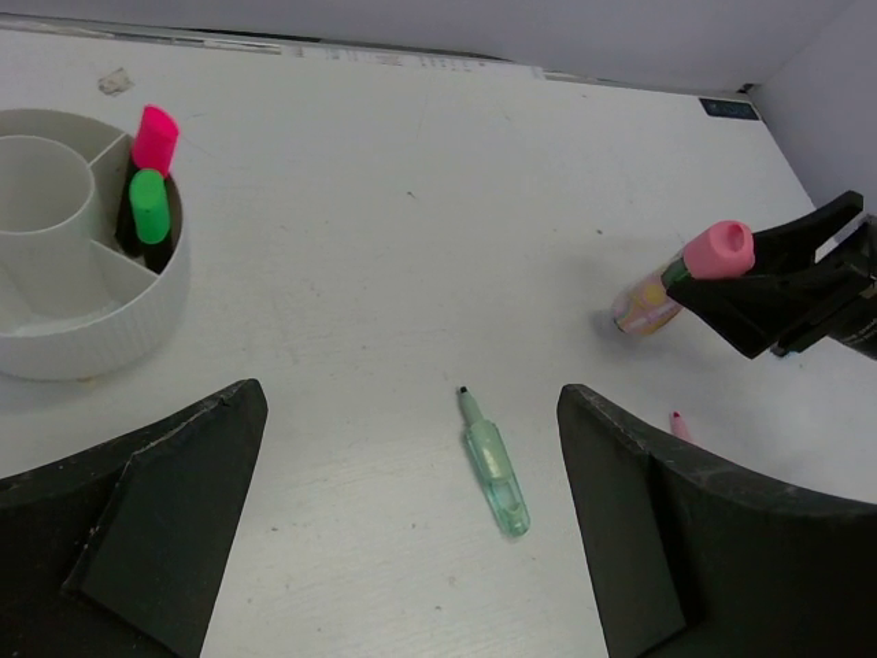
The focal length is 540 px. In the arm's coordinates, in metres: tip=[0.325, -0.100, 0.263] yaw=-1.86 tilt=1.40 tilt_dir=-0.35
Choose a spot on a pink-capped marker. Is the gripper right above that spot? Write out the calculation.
Pink-capped marker: at (156, 137)
Where the gripper would land: (296, 529)
Gap right in the picture ≈ -0.117 m
Gap up in the picture ≈ 0.179 m
Picture right, in the arm's axes = (cos(yaw), sin(yaw)) = (cos(-1.86), sin(-1.86)) = (-0.285, -0.958)
Picture up, in the arm's axes = (-sin(yaw), cos(yaw)) = (0.958, -0.285)
Move = gap right × picture right + gap up × picture up = -0.117 × (-0.285, -0.958) + 0.179 × (0.958, -0.285) = (0.205, 0.061) m
New position = tip + move = (0.325, -0.100) + (0.205, 0.061) = (0.530, -0.039) m
Distance to move = √(0.205² + 0.061²) = 0.214 m
Lined up (within 0.02 m)? 0.214 ≥ 0.02, so no
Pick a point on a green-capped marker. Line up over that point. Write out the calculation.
Green-capped marker: at (147, 206)
Where the gripper would land: (296, 529)
Gap right in the picture ≈ -0.109 m
Gap up in the picture ≈ 0.129 m
Picture right, in the arm's axes = (cos(yaw), sin(yaw)) = (cos(-1.86), sin(-1.86)) = (-0.285, -0.958)
Picture up, in the arm's axes = (-sin(yaw), cos(yaw)) = (0.958, -0.285)
Move = gap right × picture right + gap up × picture up = -0.109 × (-0.285, -0.958) + 0.129 × (0.958, -0.285) = (0.155, 0.068) m
New position = tip + move = (0.325, -0.100) + (0.155, 0.068) = (0.480, -0.032) m
Distance to move = √(0.155² + 0.068²) = 0.169 m
Lined up before the move (within 0.02 m)? 0.169 ≥ 0.02, so no
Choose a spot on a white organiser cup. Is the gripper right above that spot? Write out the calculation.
White organiser cup: at (96, 343)
Where the gripper would land: (296, 529)
Gap right in the picture ≈ -0.129 m
Gap up in the picture ≈ 0.079 m
Picture right, in the arm's axes = (cos(yaw), sin(yaw)) = (cos(-1.86), sin(-1.86)) = (-0.285, -0.958)
Picture up, in the arm's axes = (-sin(yaw), cos(yaw)) = (0.958, -0.285)
Move = gap right × picture right + gap up × picture up = -0.129 × (-0.285, -0.958) + 0.079 × (0.958, -0.285) = (0.112, 0.101) m
New position = tip + move = (0.325, -0.100) + (0.112, 0.101) = (0.437, 0.001) m
Distance to move = √(0.112² + 0.101²) = 0.151 m
Lined up (within 0.02 m)? 0.151 ≥ 0.02, so no
